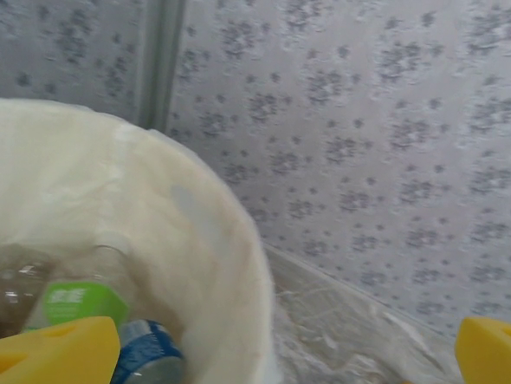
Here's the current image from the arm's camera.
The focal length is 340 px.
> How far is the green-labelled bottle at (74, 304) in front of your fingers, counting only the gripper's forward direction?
Roughly 130 millimetres
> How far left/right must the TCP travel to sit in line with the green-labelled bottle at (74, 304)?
Left by 161 millimetres
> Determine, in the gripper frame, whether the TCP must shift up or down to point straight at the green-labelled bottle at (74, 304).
Down
